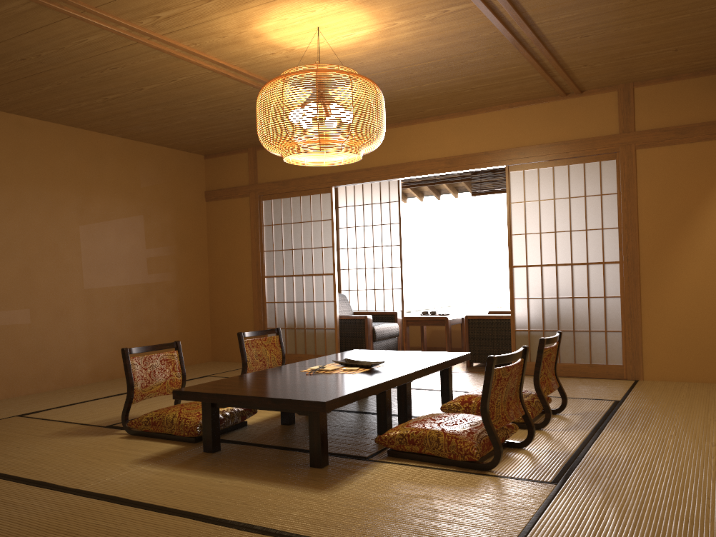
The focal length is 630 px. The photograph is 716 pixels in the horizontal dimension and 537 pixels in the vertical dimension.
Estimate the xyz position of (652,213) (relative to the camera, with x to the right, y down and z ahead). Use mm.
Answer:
(2441, -459, 5259)

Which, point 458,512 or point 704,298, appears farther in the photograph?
point 704,298

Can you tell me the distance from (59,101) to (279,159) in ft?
8.01

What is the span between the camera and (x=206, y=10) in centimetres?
367

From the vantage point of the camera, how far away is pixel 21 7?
3557 mm

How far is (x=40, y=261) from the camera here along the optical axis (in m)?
5.81

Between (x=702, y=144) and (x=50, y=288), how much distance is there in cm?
579

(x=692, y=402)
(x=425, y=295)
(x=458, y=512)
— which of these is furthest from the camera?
(x=425, y=295)

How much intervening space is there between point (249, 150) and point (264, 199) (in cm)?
61

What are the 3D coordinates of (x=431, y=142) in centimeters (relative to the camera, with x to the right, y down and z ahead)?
(73, -124, 624)

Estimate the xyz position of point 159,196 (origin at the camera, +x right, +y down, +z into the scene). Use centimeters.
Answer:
(-221, -80, 708)

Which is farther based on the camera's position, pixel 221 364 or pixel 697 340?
pixel 221 364

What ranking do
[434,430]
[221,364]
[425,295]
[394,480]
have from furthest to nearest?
[425,295] > [221,364] > [434,430] > [394,480]

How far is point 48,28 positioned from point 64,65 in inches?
25.8

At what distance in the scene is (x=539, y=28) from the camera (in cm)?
411

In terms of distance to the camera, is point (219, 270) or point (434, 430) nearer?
point (434, 430)

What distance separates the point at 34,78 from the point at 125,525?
3637 mm

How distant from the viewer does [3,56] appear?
169 inches

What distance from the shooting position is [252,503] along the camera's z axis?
2639mm

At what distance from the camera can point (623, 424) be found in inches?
149

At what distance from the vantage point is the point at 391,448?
3.23 m

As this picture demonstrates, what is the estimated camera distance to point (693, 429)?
11.8 ft

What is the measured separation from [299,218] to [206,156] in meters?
3.35
